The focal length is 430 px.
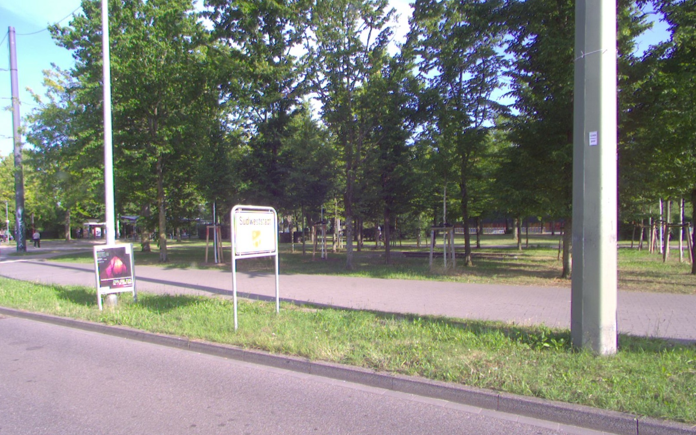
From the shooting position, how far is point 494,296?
822 cm

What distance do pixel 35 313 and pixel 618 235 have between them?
9.55 m

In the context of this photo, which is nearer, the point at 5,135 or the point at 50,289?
the point at 50,289

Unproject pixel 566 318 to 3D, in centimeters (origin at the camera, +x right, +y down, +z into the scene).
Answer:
(321, 144, 643)

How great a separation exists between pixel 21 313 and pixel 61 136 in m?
18.4

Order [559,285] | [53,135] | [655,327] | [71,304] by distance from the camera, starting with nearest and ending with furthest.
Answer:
[655,327], [71,304], [559,285], [53,135]

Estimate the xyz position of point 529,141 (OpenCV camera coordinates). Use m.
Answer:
(4.11, -1.66, 10.06)

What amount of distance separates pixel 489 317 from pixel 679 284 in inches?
237

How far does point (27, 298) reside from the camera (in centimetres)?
905

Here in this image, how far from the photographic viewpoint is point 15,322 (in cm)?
737

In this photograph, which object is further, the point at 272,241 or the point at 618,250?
the point at 272,241

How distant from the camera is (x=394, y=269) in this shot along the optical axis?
13.0 m

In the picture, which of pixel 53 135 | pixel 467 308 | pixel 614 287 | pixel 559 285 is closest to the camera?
pixel 614 287

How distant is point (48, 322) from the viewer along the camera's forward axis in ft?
24.4

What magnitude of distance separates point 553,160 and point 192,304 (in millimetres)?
9051

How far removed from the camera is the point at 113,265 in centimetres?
796

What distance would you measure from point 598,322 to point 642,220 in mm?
5424

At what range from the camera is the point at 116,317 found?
6.83 m

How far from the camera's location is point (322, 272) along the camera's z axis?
12.5m

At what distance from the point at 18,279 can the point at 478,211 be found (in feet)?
72.2

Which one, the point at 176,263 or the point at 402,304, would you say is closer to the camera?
the point at 402,304

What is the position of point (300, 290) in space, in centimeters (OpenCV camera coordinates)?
(-106, 155, 929)

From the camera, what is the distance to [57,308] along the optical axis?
789 centimetres
